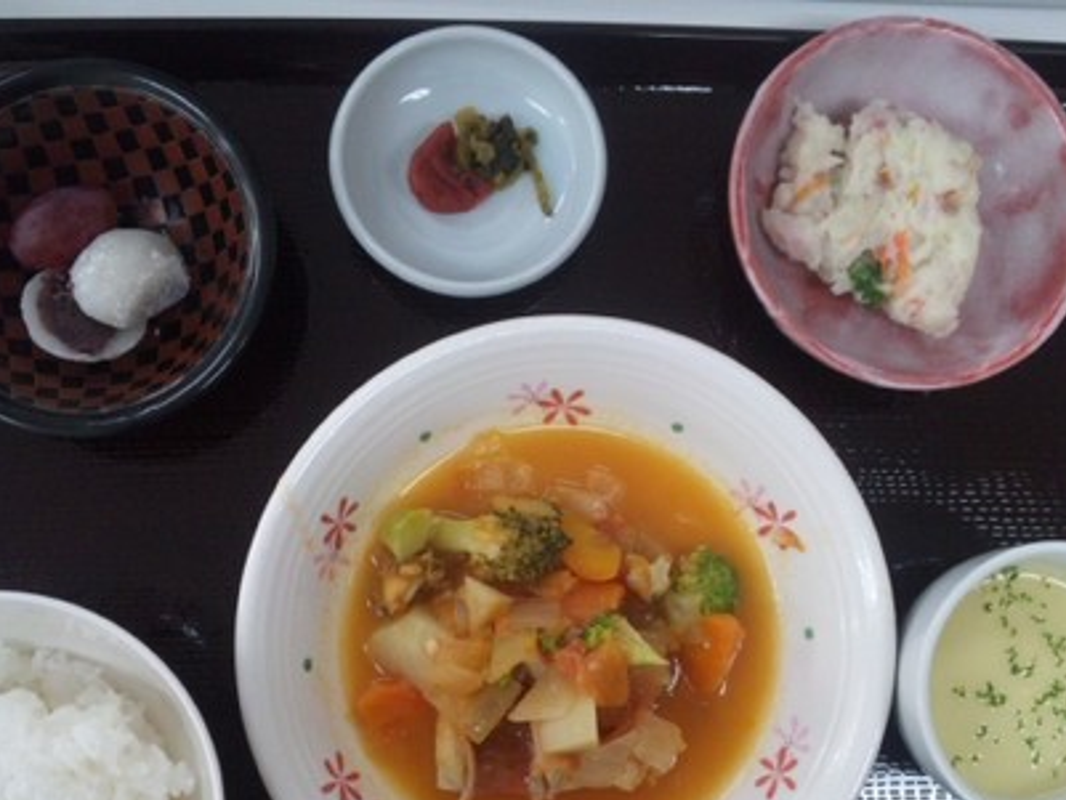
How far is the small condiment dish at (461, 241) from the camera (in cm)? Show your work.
Opposite edges: (328, 161), (607, 161)
Physical size ≈ 9.5 cm
Size in pixels = 607 − 328 = 279 px
Focal length ≈ 1180 px
Distance = focal length × physical size / size in pixels = 1180 × 9.5 / 279 = 40.2 cm
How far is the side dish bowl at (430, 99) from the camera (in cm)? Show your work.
Opposite edges: (327, 158), (607, 158)
Physical size ≈ 9.5 cm
Size in pixels = 607 − 327 = 280 px
Distance = focal length × physical size / size in pixels = 1180 × 9.5 / 280 = 40.0 cm
